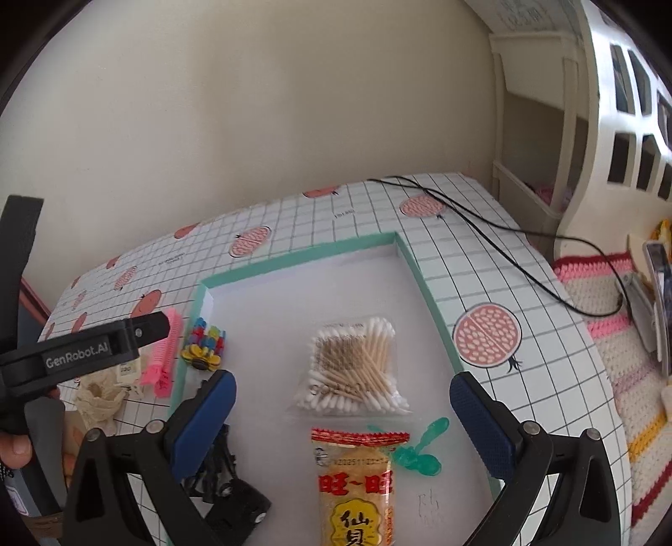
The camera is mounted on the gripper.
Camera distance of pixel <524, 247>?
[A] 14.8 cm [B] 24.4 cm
B
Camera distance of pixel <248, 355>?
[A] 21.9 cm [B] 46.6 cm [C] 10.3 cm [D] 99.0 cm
A
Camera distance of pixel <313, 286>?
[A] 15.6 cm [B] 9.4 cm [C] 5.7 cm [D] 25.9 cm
D
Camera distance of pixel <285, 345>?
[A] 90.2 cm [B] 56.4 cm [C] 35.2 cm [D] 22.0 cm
D
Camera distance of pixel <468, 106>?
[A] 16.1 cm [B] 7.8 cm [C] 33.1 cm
C
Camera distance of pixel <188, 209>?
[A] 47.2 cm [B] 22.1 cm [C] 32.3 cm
A
